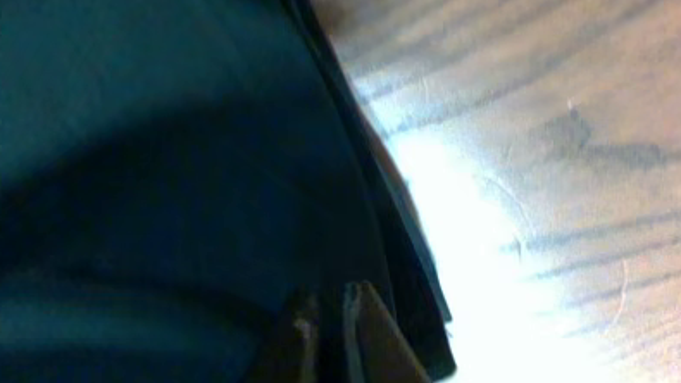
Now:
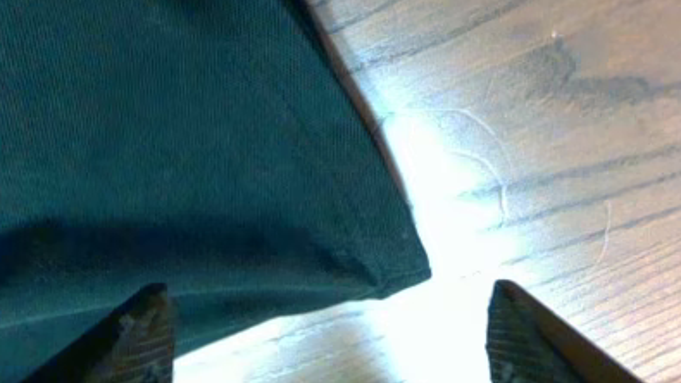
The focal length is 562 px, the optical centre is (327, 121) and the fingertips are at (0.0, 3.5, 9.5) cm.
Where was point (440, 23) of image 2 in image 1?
[465, 95]
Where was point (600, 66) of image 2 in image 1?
[614, 134]
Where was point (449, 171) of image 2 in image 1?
[472, 229]
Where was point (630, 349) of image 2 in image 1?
out of view
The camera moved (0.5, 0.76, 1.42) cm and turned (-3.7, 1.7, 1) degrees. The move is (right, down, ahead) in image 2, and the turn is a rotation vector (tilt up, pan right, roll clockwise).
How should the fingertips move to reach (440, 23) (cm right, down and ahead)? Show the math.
In image 1: (465, 95)
Lens distortion: small
Without the rotation = (465, 95) rotated by (3.7, -1.7, -1) degrees = (447, 57)
Parallax in y = 57 - 23 = 34 px
Pixels from centre = 57 - 121 = -64 px
Depth = (focal length * move down - pixels from centre * move ahead) / parallax = (562 * 0.76 - (-64) * 1.42) / 34 = (427.12 - (-90.88)) / 34 = 518 / 34 = 15.2 cm
Right of the camera = (x - centre x) * depth / focal length = (440 - 327) * 15.2 / 562 = 3.1 cm
Down from the camera = (y - centre y) * depth / focal length = (23 - 121) * 15.2 / 562 = -2.7 cm
From the fingertips = (right, down, depth) - fingertips = (3.1, -2.7, 15.2) - (0.0, 3.5, 9.5) = (3.1, -6.2, 5.7) cm
Between the fingers? no
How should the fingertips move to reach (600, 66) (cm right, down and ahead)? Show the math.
In image 1: (614, 134)
Lens distortion: small
Without the rotation = (614, 134) rotated by (3.7, -1.7, -1) degrees = (593, 93)
Parallax in y = 93 - 66 = 27 px
Pixels from centre = 93 - 121 = -28 px
Depth = (focal length * move down - pixels from centre * move ahead) / parallax = (562 * 0.76 - (-28) * 1.42) / 27 = (427.12 - (-39.76)) / 27 = 466.88 / 27 = 17.3 cm
Right of the camera = (x - centre x) * depth / focal length = (600 - 327) * 17.3 / 562 = 8.4 cm
Down from the camera = (y - centre y) * depth / focal length = (66 - 121) * 17.3 / 562 = -1.7 cm
From the fingertips = (right, down, depth) - fingertips = (8.4, -1.7, 17.3) - (0.0, 3.5, 9.5) = (8.4, -5.2, 7.8) cm
Between the fingers? no
